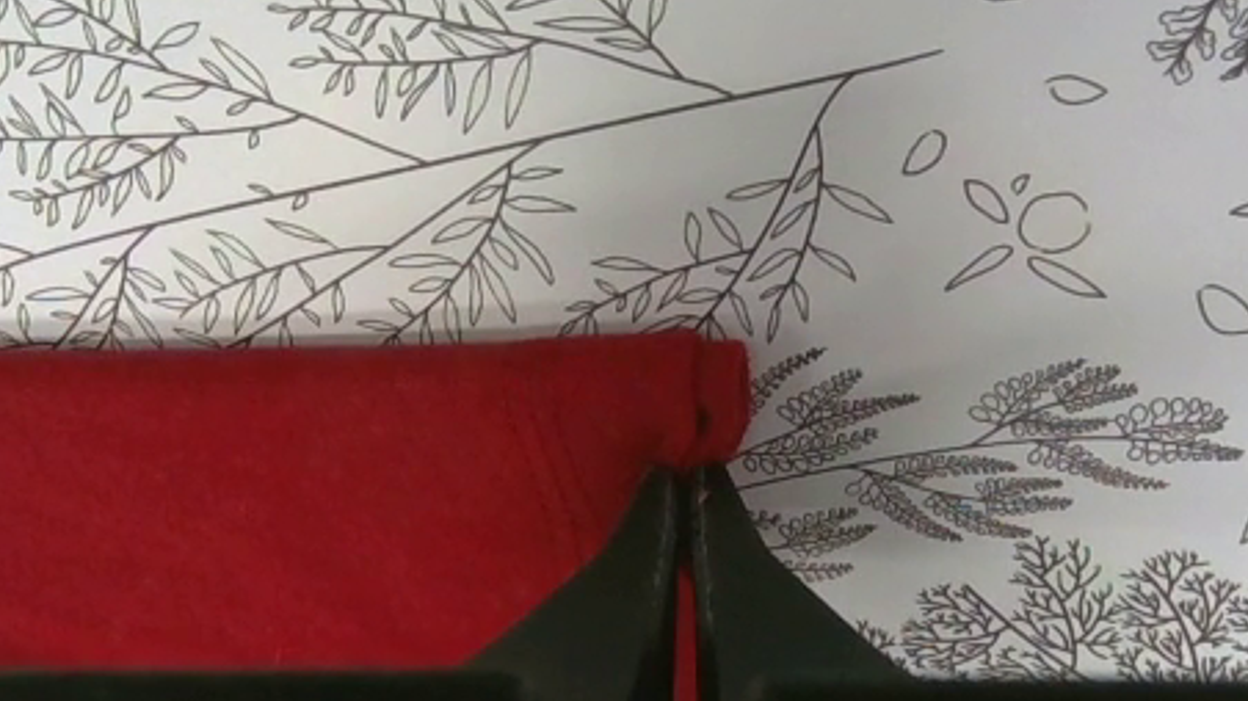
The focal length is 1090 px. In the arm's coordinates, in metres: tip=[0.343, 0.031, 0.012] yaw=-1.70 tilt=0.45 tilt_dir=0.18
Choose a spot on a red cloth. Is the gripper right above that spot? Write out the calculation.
Red cloth: pixel (324, 506)
Where the gripper would land: (691, 469)
Gap right in the picture ≈ -0.054 m
Gap up in the picture ≈ -0.008 m
Picture right, in the arm's axes = (cos(yaw), sin(yaw)) = (cos(-1.70), sin(-1.70)) = (-0.129, -0.992)
Picture up, in the arm's axes = (-sin(yaw), cos(yaw)) = (0.992, -0.129)
Move = gap right · picture right + gap up · picture up = -0.054 · (-0.129, -0.992) + (-0.008) · (0.992, -0.129) = (-0.001, 0.055) m
New position = tip + move = (0.343, 0.031) + (-0.001, 0.055) = (0.342, 0.086) m
Length of the move = √((-0.001)² + 0.055²) = 0.055 m
Lined up (within 0.02 m)? 0.055 ≥ 0.02, so no
